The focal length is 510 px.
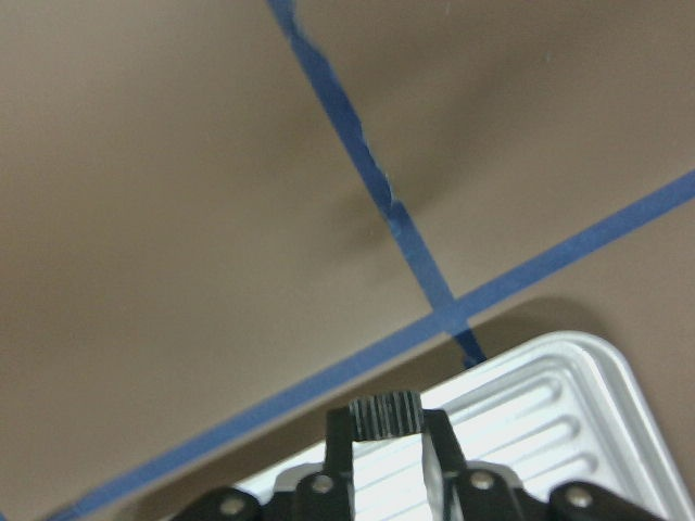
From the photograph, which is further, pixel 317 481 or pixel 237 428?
pixel 237 428

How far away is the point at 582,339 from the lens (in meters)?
0.206

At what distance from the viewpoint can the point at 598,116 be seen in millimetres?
192

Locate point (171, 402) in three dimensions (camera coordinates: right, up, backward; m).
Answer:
(-0.081, -0.064, -0.229)

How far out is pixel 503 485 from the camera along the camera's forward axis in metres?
0.108

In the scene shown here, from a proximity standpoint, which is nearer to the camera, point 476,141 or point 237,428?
point 476,141

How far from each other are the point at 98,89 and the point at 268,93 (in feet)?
0.223

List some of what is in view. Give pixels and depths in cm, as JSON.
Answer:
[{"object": "ribbed metal tray", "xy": [543, 413], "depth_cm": 21.9}]

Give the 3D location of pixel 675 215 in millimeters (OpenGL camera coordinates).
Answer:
(129, 18, -199)

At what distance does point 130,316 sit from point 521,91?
18.6 centimetres

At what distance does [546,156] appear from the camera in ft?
0.646

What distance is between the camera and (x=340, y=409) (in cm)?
14.7

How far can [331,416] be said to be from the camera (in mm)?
144

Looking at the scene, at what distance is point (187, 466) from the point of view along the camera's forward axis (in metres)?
0.236

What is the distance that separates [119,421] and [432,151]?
184 millimetres

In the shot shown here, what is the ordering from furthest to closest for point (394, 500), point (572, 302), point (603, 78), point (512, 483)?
point (394, 500) → point (572, 302) → point (603, 78) → point (512, 483)

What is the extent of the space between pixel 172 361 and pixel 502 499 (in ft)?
0.535

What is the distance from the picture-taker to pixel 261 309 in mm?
217
